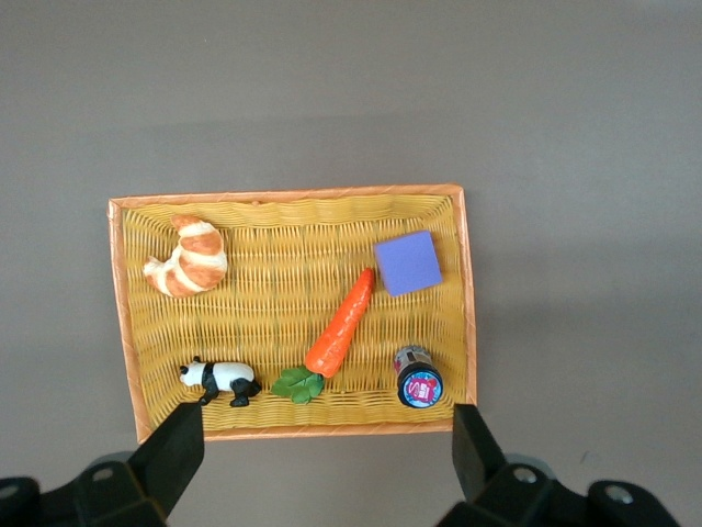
Query: How far in the gripper's pointing direction does the basket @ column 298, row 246 lie beyond the fingertips?
(A) 66 cm (B) 37 cm
Result: (B)
Query: How far above or below the gripper's pointing line does the basket sit in the in-hand camera?
(A) 6 cm up (B) 6 cm down
Result: (A)
Query: lateral offset of the basket from the end effector's fingertips.
(A) 6 cm to the right (B) 6 cm to the left
Result: (B)
